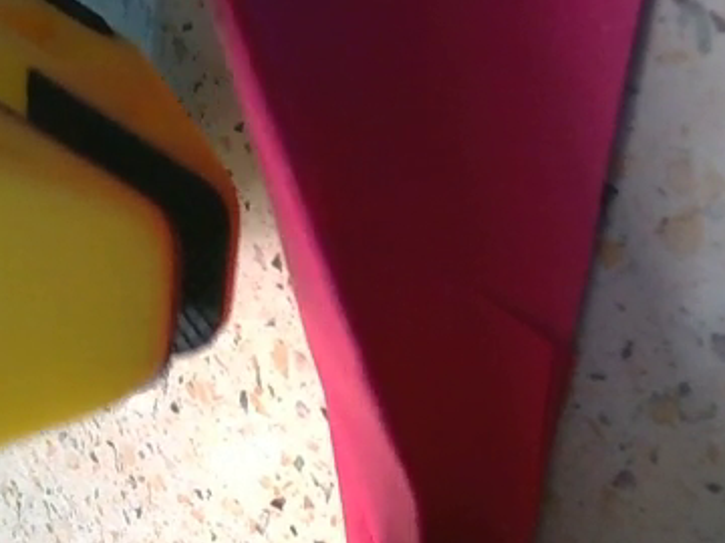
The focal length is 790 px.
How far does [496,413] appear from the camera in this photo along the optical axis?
7.9 centimetres

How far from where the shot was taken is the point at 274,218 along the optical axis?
0.099 m

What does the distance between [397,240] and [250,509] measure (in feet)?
0.187

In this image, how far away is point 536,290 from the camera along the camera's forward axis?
0.074 metres

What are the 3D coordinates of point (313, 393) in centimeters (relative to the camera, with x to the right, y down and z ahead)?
(-0.6, 1.6, 10.3)

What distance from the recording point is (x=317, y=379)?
10.2 centimetres

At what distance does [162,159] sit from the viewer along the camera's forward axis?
0.068m

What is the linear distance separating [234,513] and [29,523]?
0.281 feet

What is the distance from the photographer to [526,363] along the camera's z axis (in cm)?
7.6

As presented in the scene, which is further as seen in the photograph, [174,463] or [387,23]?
[174,463]

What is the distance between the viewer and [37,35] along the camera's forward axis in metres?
0.080

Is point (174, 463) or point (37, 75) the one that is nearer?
point (37, 75)

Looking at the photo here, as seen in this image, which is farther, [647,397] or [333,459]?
[333,459]

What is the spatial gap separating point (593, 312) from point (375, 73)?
32 mm

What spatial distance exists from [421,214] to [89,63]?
3.6cm

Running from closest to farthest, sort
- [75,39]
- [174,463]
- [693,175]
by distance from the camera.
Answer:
[693,175], [75,39], [174,463]

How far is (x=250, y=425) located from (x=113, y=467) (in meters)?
0.046

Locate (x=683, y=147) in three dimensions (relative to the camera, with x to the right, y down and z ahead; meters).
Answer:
(0.027, -0.010, 0.064)

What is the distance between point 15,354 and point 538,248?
1.78 inches

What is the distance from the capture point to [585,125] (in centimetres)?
6.9

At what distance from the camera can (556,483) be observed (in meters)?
0.078

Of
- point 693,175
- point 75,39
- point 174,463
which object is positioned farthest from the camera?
point 174,463

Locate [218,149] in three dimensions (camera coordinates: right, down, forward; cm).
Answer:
(-1.9, -1.6, 10.8)
